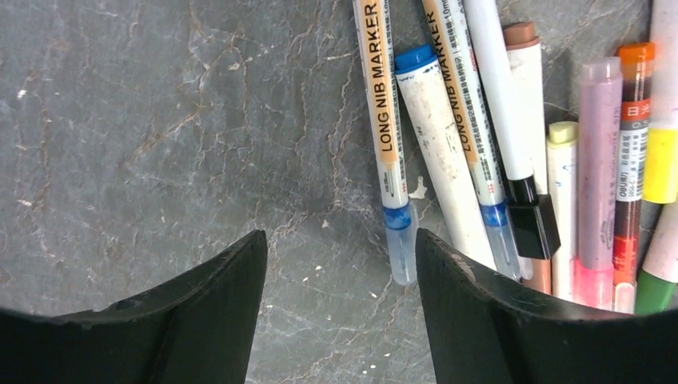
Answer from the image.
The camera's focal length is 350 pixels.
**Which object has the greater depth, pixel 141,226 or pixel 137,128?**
pixel 141,226

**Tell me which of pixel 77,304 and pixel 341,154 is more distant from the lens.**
pixel 77,304

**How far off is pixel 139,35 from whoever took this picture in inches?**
around 5.3 inches

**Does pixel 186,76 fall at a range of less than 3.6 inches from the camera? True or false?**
false

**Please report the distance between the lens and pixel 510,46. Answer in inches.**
around 4.6 inches

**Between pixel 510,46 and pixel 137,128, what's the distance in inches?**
around 6.0 inches

